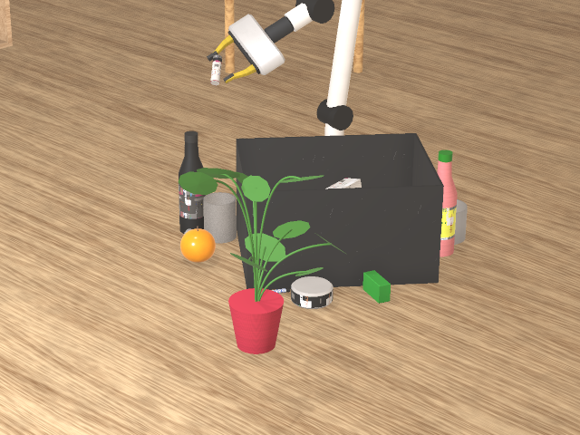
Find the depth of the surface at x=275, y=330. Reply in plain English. 2.69 m, roughly.
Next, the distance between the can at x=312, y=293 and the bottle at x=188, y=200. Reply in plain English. My estimate is 0.44 m.
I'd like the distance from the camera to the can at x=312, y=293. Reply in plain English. Its depth is about 2.86 m.
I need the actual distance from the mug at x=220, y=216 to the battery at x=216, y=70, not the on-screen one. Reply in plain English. That's roughly 0.37 m.
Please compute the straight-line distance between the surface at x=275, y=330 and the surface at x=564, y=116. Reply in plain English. Somewhere around 1.52 m.
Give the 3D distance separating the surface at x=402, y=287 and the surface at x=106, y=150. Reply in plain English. Just about 1.03 m.
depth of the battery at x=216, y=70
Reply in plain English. Estimated at 3.27 m.
